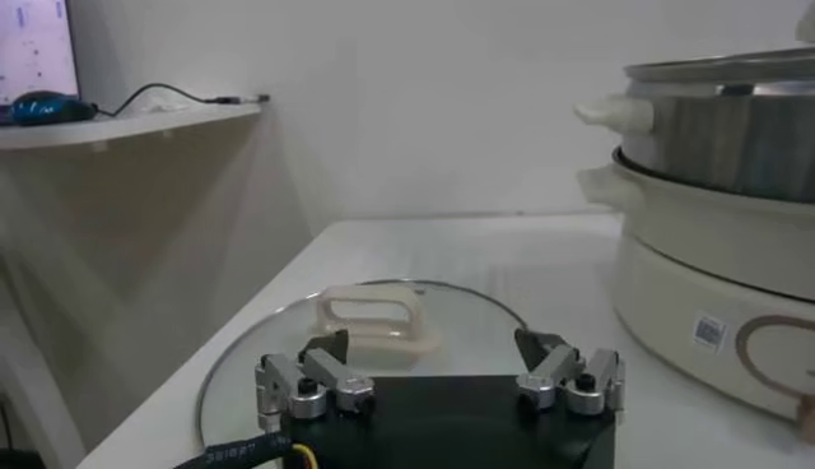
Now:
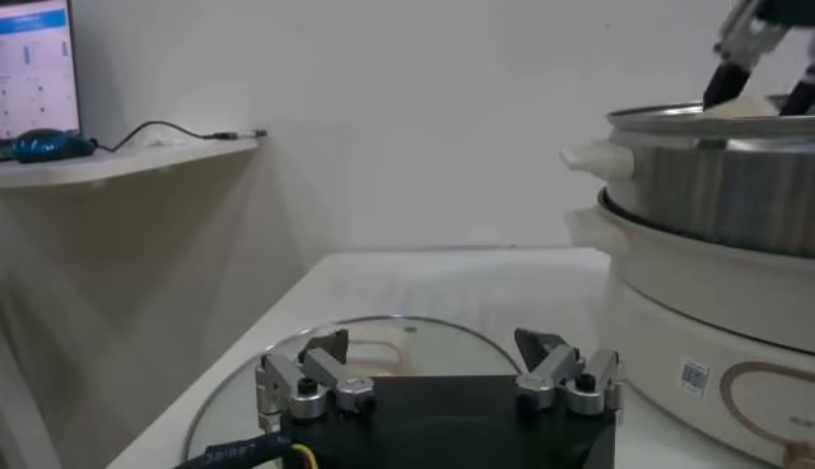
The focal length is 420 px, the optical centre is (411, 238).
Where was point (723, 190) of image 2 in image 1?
[749, 138]
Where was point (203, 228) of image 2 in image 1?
[207, 196]
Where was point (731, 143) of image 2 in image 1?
[758, 87]
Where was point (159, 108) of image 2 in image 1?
[160, 73]
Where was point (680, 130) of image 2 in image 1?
[703, 77]
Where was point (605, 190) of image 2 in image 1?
[620, 149]
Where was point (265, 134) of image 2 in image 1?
[268, 99]
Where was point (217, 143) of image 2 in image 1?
[219, 107]
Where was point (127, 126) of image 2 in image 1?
[128, 90]
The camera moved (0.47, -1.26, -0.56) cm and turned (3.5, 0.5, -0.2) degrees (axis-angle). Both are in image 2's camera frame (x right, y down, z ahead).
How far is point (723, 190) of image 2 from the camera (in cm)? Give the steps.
In image 1: (749, 138)
Lens distortion: small
With the camera's turn undone = (749, 138) rotated by (-3.5, -0.5, 0.2) degrees = (739, 166)
Shift in y = 166 - 190 = -24 px
Pixels from centre = 166 - 238 = -72 px
Depth = (focal length · move down - pixels from centre · move ahead) / shift = (420 · (-1.26) - (-72) · (-0.56)) / (-24) = (-529.2 - 40.32) / (-24) = -569.52 / (-24) = 23.7 cm
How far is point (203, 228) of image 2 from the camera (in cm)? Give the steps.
In image 1: (207, 196)
Lens distortion: small
With the camera's turn undone = (207, 196) rotated by (-3.5, -0.5, 0.2) degrees = (203, 221)
Shift in y = 221 - 228 = -7 px, too small to triangulate
Estimated depth ≈ 77.7 cm
